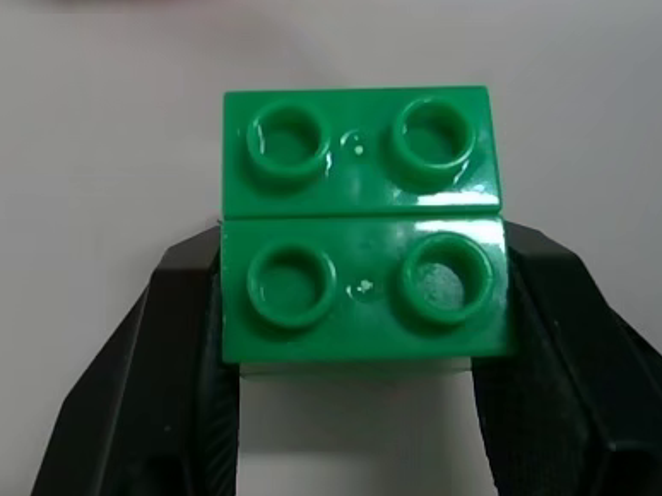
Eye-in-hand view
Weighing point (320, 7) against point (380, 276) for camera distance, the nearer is point (380, 276).
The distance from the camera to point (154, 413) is 64 millimetres.
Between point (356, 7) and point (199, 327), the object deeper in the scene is point (356, 7).
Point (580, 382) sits 66 millimetres from the camera.
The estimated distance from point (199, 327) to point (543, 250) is 43 millimetres.
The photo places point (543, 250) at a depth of 85 millimetres.
